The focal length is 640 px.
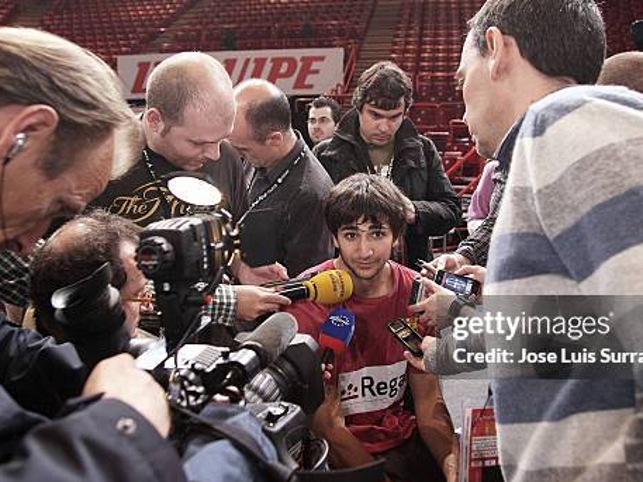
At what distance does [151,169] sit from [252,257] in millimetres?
612

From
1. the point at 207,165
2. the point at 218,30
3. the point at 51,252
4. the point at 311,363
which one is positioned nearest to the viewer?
the point at 311,363

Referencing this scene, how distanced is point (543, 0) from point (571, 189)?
477 mm

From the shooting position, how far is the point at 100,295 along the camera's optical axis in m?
1.12

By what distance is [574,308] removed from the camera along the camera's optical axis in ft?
2.63

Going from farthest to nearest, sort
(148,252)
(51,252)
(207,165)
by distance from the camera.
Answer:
(207,165), (51,252), (148,252)

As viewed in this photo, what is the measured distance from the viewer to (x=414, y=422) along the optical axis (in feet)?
6.34

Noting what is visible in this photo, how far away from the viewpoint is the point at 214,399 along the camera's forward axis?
96cm

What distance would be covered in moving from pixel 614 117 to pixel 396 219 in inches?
53.3

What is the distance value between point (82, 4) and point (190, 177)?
1669cm

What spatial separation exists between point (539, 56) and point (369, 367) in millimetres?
1131

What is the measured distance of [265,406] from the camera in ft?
3.20

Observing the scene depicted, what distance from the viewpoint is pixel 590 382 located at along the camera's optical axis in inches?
31.0

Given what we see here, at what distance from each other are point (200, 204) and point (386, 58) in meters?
12.2

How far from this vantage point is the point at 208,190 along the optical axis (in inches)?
46.3

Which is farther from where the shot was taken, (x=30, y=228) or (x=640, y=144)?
(x=30, y=228)

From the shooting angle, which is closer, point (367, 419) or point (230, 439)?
point (230, 439)

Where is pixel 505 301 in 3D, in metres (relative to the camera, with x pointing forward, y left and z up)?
(0.85, -0.25, -0.08)

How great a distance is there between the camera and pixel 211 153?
2.26 m

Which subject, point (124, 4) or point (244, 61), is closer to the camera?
point (244, 61)

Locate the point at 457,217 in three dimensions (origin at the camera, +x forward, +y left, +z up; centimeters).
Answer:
(331, -72, 13)

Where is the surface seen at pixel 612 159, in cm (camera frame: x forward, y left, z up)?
(72, -34, 9)

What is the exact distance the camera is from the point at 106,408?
0.76 m
